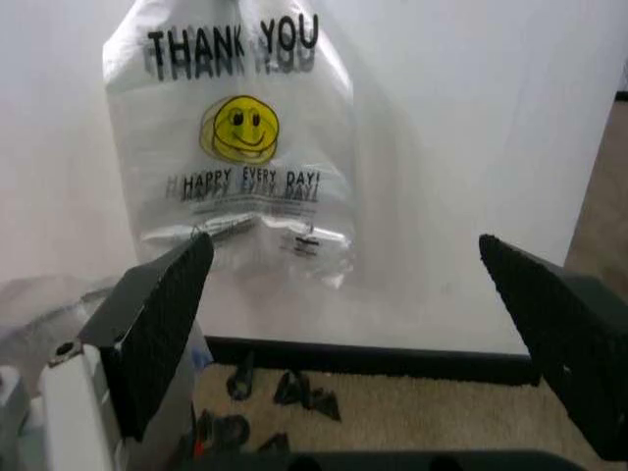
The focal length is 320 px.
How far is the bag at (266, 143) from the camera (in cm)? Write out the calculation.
Real span ≈ 31.2 cm
Endpoints: (117, 143), (354, 143)
Span in pixels = 354 − 117 = 237 px
Distance = focal length × real span ÷ span in pixels = 320 × 31.2 ÷ 237 = 42.1 cm
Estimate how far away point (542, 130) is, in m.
0.443
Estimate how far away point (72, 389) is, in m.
0.061
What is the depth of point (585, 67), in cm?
41.2
